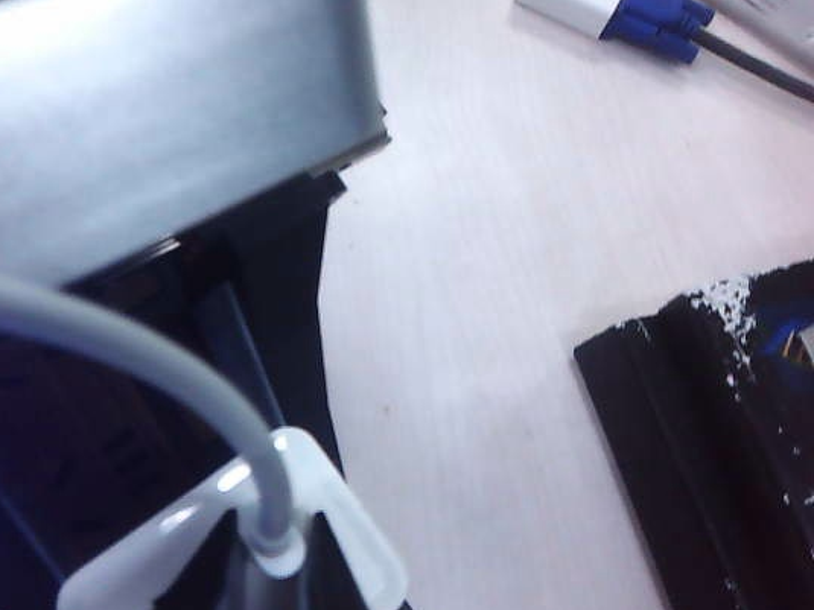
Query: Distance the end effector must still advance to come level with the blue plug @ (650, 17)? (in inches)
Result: 8 in
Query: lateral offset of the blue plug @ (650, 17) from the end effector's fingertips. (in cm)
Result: 12 cm right
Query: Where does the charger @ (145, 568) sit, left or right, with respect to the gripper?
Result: left
